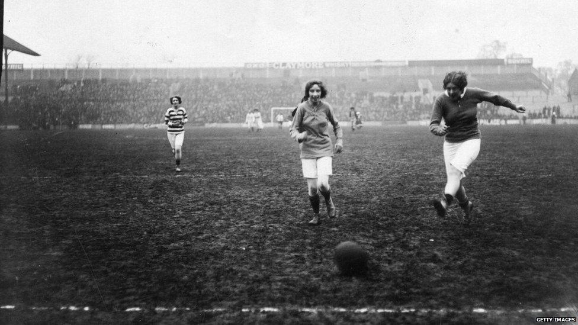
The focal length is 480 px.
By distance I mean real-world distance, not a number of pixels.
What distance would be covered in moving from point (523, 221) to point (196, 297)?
4.69 metres

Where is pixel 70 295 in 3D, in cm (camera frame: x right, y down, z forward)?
(-181, 111, 396)

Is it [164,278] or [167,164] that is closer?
[164,278]

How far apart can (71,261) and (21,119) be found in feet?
139

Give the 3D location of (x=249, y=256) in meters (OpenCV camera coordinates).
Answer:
(-0.42, 1.00, 5.05)

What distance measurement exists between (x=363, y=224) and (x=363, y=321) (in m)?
3.10

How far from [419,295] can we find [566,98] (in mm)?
65855

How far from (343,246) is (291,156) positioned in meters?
12.0

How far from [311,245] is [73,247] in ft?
8.90

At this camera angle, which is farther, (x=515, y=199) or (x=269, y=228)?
(x=515, y=199)

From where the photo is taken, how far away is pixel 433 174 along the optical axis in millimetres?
11352

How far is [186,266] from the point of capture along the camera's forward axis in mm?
4703

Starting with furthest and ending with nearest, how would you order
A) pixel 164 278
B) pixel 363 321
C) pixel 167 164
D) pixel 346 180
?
pixel 167 164, pixel 346 180, pixel 164 278, pixel 363 321

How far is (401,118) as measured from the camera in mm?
53094

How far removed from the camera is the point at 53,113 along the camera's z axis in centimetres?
4281

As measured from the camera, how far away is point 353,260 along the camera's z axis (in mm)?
4344

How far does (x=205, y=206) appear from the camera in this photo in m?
7.84

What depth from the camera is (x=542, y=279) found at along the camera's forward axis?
13.8ft

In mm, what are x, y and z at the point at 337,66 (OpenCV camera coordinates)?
(6677, -13272, 66000)

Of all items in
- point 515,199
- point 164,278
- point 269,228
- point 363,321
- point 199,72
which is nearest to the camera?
point 363,321

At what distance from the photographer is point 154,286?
4.14m

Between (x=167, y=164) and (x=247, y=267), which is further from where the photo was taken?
(x=167, y=164)

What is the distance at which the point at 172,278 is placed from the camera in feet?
14.3
